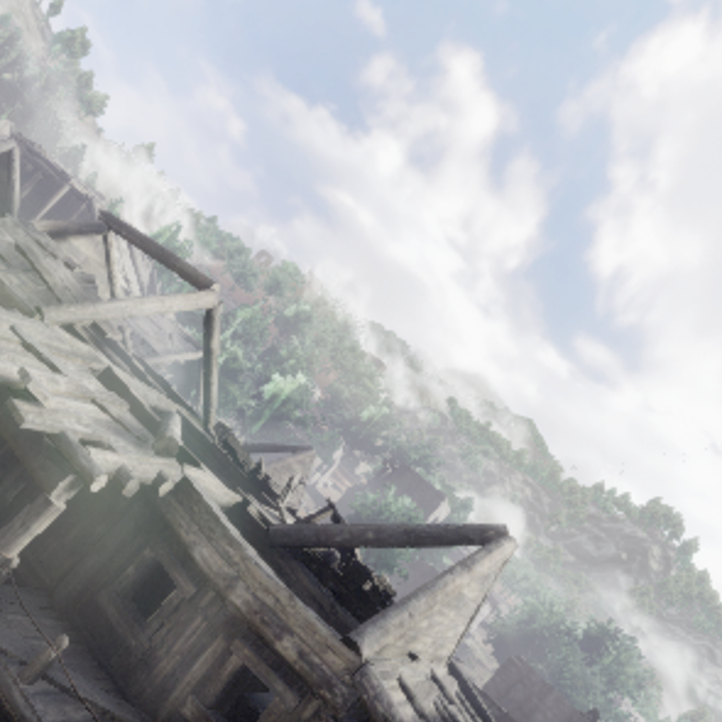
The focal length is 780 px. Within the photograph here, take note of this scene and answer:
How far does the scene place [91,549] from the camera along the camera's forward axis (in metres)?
13.1

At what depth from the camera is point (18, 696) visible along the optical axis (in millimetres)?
10055

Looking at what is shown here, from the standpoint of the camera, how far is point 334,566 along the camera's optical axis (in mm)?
17340

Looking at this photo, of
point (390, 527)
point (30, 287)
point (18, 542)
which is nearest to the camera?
point (18, 542)

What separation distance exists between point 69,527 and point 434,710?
296 inches

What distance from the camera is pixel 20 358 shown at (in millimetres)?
12495

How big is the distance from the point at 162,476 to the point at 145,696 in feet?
11.3

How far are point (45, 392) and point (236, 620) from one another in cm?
466

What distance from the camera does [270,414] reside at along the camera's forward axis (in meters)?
55.6

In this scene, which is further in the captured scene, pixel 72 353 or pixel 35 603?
pixel 72 353

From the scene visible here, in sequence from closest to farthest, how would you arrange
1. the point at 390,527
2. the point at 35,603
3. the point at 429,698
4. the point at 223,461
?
the point at 35,603 → the point at 429,698 → the point at 390,527 → the point at 223,461

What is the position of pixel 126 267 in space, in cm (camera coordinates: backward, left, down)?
(-4949, 1554, -601)

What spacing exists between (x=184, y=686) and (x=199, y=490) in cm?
313

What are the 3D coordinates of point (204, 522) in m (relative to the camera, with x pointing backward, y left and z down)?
(-12.98, 2.72, 2.74)

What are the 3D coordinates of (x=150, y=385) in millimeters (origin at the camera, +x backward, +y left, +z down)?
(-21782, 6122, 721)

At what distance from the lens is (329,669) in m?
11.6

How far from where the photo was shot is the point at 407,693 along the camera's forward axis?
13.4 metres

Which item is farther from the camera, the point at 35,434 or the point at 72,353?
the point at 72,353

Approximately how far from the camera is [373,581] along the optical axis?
690 inches

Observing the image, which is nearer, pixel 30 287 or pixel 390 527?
pixel 390 527

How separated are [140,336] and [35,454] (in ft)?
107

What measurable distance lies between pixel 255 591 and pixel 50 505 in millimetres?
3486

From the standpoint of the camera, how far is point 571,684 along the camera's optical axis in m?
61.7
